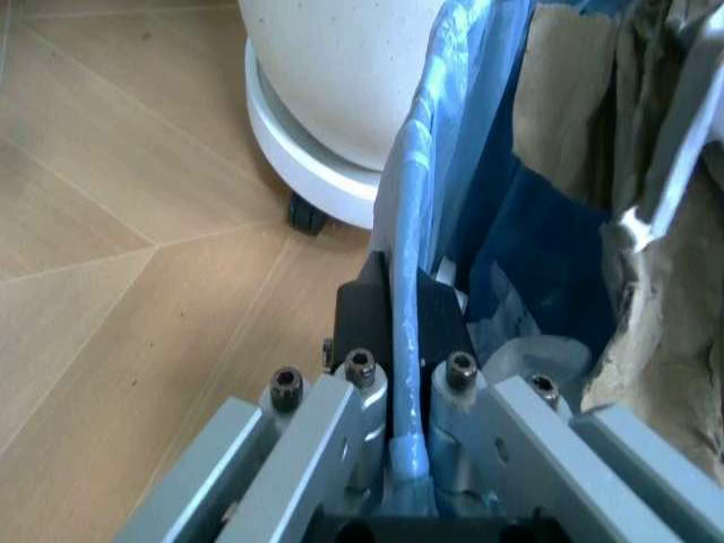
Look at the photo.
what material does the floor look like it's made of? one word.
wood
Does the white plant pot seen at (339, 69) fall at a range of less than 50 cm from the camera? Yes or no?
Yes
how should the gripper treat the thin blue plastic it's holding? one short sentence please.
grip it firmly but pull slowly so it doesn't tear.
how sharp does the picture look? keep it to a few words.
a bit soft and grainy
